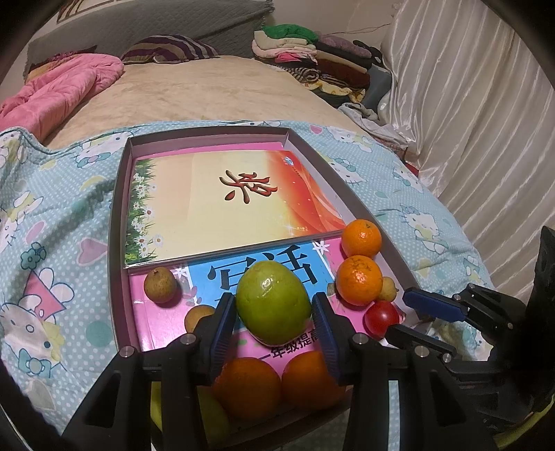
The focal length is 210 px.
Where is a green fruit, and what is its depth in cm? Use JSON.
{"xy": [272, 302], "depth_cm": 10.6}
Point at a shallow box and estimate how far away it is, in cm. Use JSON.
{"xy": [118, 222], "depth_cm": 13.7}
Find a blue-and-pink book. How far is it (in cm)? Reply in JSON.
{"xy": [167, 319], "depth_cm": 12.5}
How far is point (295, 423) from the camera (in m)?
0.094
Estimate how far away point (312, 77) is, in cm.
111.7
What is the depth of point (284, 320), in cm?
10.7
